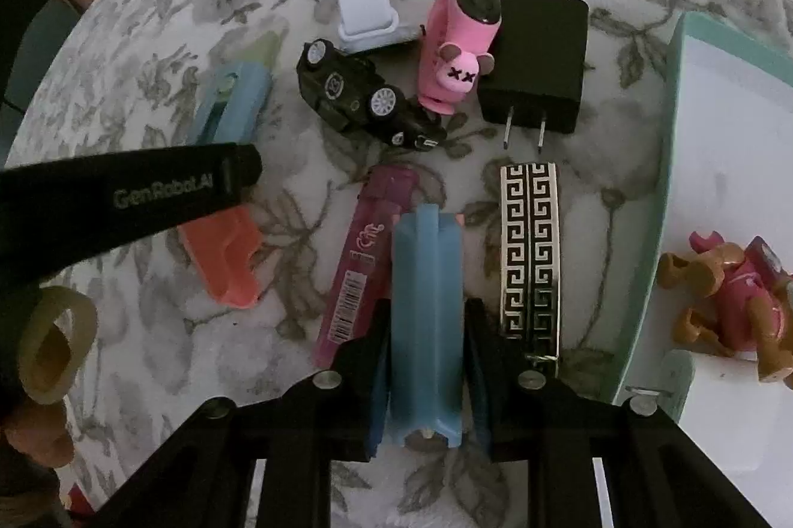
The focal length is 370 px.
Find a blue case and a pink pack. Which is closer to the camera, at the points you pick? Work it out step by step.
Blue case: at (425, 319), depth: about 9.5 cm
Pink pack: at (361, 265), depth: about 12.8 cm
Comparison: 9.5 < 12.8
Answer: blue case
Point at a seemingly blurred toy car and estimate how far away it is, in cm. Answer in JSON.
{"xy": [361, 94], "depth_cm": 12.7}
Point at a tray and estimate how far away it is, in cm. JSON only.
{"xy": [667, 163], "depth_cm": 9.8}
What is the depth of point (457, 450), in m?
0.11
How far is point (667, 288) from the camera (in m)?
0.10
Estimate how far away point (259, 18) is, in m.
0.20
